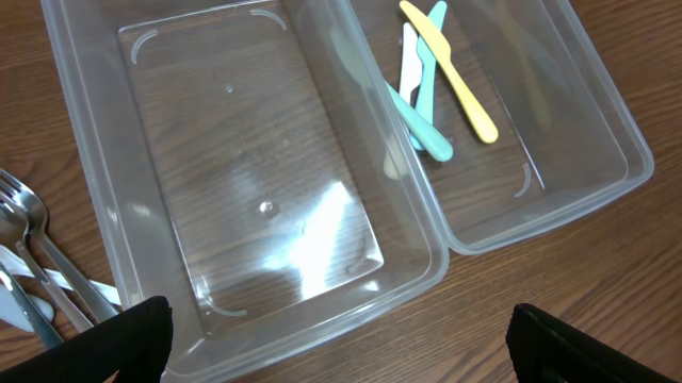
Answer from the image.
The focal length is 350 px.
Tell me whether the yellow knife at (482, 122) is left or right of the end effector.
Right.
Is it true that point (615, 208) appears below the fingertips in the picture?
No.
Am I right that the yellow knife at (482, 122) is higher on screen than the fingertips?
Yes.
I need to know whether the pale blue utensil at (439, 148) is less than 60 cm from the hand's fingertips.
Yes.
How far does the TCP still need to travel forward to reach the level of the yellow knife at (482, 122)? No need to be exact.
~11 in.
